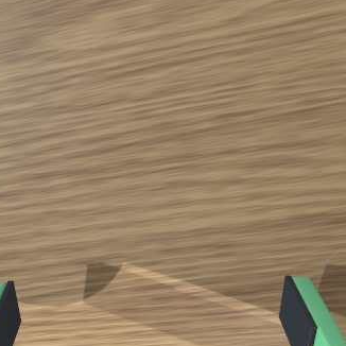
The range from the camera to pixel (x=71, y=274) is 16.8 cm.
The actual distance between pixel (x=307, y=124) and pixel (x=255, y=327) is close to 8.1 cm.
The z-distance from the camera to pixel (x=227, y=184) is 15.6 cm.
